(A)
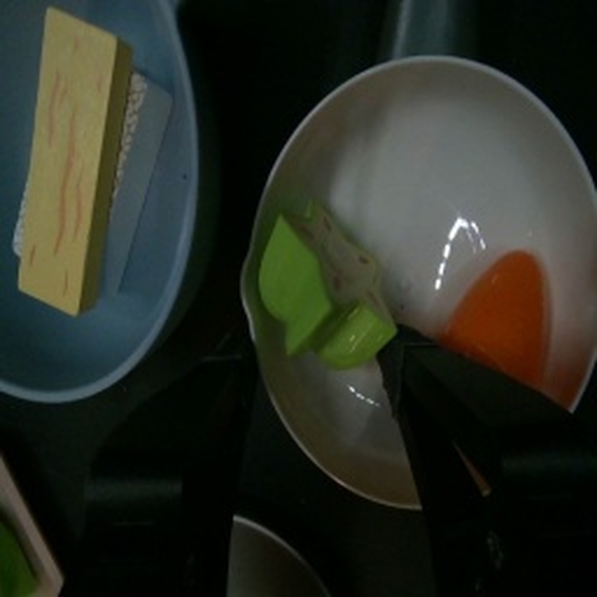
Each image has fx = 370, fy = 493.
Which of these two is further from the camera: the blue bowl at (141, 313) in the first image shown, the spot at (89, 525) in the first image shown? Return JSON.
{"result": "blue bowl at (141, 313) in the first image shown"}

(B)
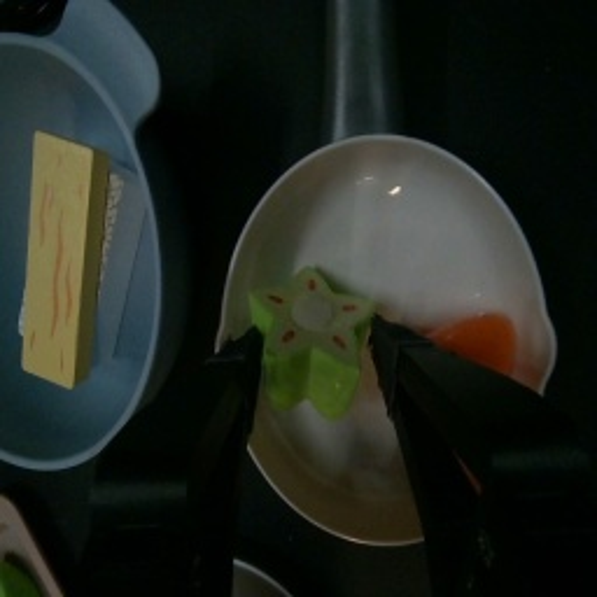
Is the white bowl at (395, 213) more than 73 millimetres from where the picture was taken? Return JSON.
{"result": true}

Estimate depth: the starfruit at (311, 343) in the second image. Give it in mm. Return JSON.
{"result_mm": 132}

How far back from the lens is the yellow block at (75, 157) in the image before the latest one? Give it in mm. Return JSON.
{"result_mm": 126}

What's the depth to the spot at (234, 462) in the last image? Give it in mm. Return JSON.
{"result_mm": 112}

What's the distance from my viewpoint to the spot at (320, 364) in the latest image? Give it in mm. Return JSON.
{"result_mm": 132}

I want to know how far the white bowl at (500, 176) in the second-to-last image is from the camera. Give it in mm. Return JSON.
{"result_mm": 136}

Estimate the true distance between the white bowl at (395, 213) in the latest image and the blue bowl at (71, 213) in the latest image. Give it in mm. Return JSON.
{"result_mm": 130}

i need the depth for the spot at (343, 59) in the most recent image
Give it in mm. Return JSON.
{"result_mm": 152}

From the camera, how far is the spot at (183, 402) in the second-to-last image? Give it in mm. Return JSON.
{"result_mm": 91}

